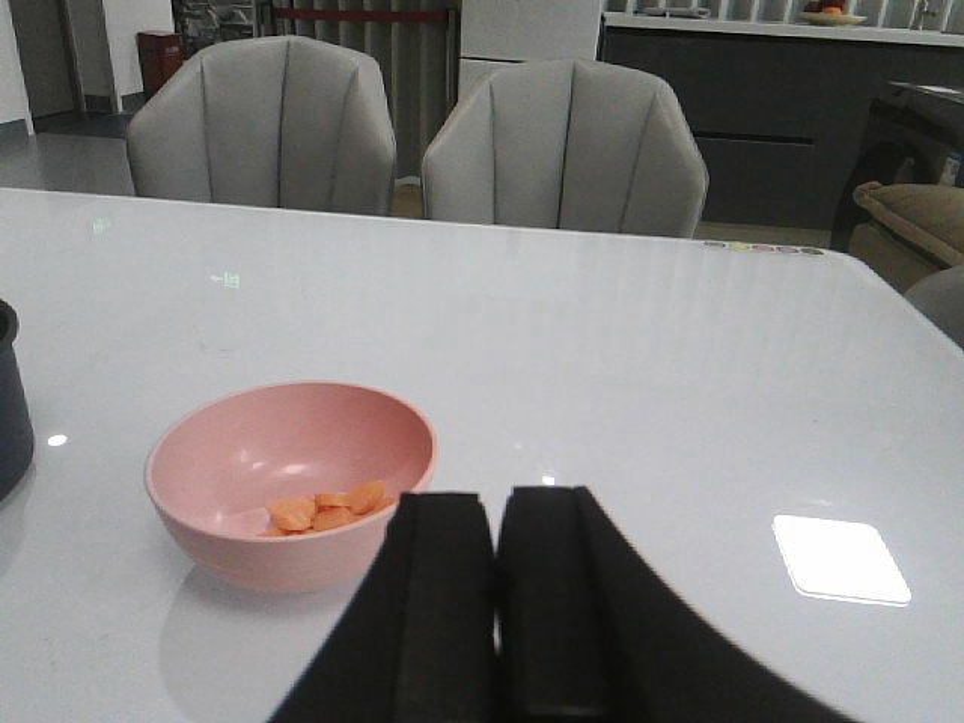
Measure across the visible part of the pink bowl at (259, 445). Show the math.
Real span ≈ 12.3 cm
Edges: (146, 486), (427, 486)
Span in pixels = 427 − 146 = 281 px
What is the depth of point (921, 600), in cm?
37.4
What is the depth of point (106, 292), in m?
0.668
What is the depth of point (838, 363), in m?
0.616
